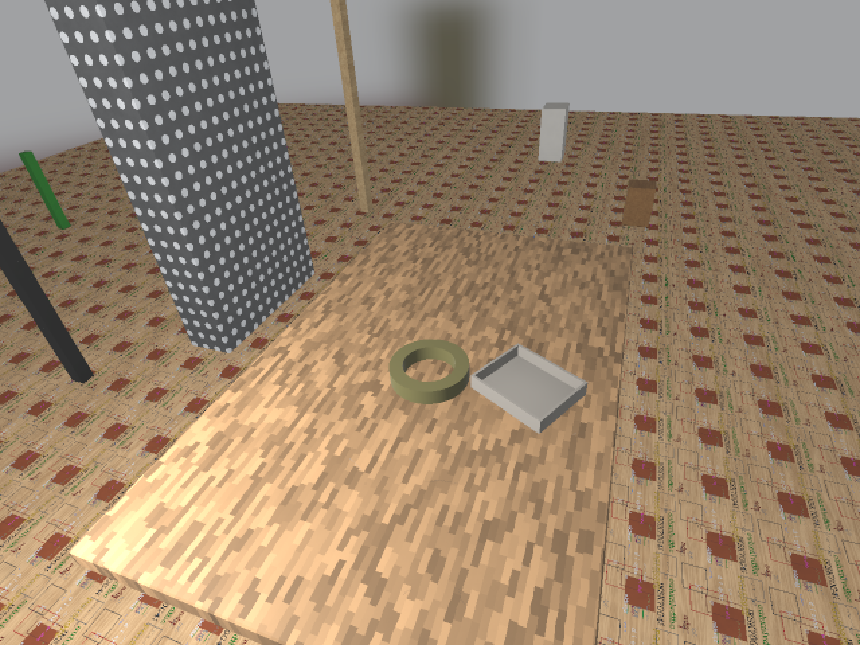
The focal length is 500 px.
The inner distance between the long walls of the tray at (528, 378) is 93 millimeters.
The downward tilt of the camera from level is 36°.
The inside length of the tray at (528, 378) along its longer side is 114 millimeters.
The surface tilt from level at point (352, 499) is 0°.
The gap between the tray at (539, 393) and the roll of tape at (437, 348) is 7 millimeters.
